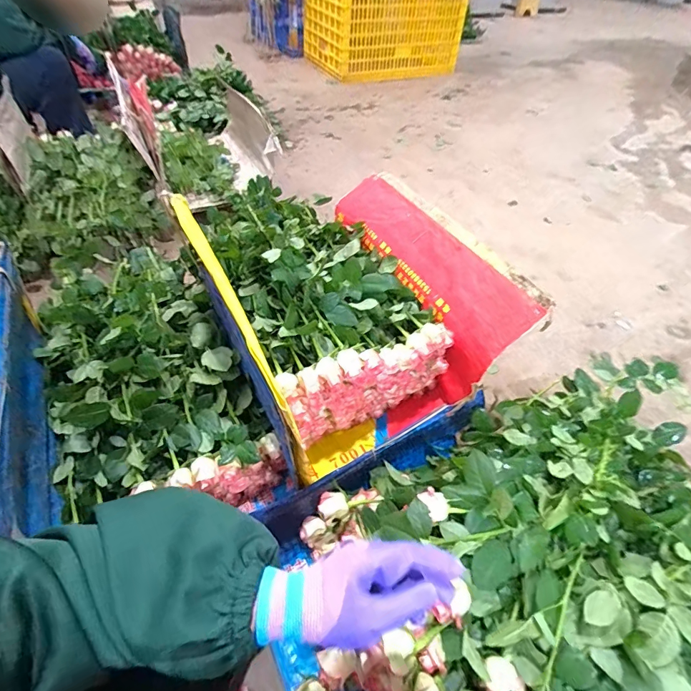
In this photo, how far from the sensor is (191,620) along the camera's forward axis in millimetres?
312

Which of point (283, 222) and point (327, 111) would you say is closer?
point (283, 222)

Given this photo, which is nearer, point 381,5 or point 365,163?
point 365,163

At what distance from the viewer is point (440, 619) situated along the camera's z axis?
51.7 cm

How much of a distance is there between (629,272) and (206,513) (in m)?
1.719

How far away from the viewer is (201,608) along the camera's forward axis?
317 mm

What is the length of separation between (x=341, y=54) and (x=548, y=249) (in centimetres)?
155.8

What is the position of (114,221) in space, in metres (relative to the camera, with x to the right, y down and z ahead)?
(-0.702, -0.378, 1.239)

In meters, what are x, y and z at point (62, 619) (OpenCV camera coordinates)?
(-0.207, 0.201, 0.298)

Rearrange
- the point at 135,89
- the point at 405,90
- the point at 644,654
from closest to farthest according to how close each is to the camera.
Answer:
the point at 644,654
the point at 135,89
the point at 405,90

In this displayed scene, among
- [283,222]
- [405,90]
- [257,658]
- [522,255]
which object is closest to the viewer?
[257,658]

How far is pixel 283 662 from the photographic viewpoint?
2.287 feet

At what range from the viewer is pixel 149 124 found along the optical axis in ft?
3.938

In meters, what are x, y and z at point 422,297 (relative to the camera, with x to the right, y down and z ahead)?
(0.179, -0.111, 0.947)

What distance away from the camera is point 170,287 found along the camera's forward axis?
1.036 m

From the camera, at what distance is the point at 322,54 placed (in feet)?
7.168

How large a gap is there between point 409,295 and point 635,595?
67.3 centimetres

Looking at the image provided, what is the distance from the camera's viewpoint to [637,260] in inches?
62.67

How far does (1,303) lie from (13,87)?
1.078 meters

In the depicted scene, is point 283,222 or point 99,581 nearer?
point 99,581

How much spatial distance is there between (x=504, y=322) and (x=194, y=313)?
68.6 centimetres

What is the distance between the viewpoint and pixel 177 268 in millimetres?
1071

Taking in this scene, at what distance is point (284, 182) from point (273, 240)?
0.869m
